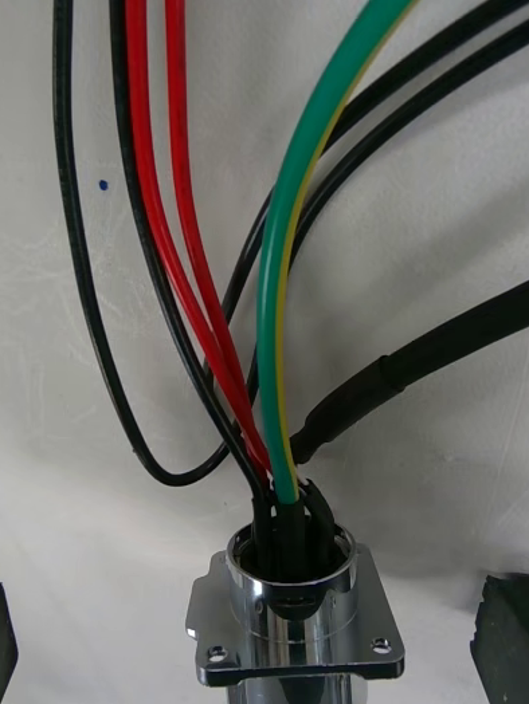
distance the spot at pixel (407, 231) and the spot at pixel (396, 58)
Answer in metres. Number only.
0.020
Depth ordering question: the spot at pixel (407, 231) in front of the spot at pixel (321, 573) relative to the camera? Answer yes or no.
Yes.
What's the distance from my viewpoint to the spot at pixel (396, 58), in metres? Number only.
0.061
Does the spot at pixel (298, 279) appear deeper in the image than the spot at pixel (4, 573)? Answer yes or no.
No.
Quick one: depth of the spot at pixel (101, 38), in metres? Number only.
0.073
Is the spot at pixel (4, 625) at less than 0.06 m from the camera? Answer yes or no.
No.
